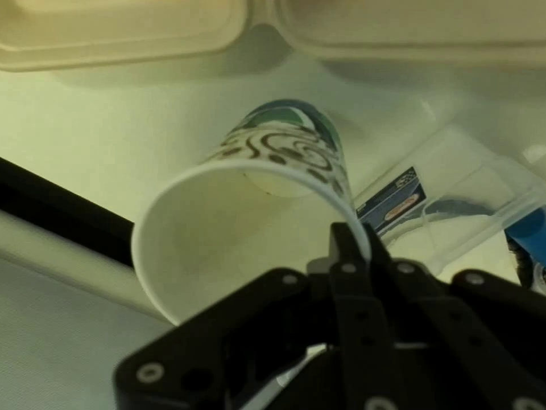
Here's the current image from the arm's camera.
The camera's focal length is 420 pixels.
Say which is nearer to the lens: the cup at (226,228) or the point at (534,212).
=> The cup at (226,228)
Compute the depth of the point at (484,127) in camera coordinates.
=> 11.4 inches
Which sits further from the lens, the point at (377,201) or the point at (375,327)?
=> The point at (377,201)
Estimate the distance from the camera to the point at (27,115).
=> 10.3 inches
The point at (377,201) from the cup at (226,228), distance?
=> 5.0 inches
What distance is the point at (187,392) from the camera at?
=> 3.4 inches
Estimate the distance from the camera to the point at (404,129).
=> 11.2 inches
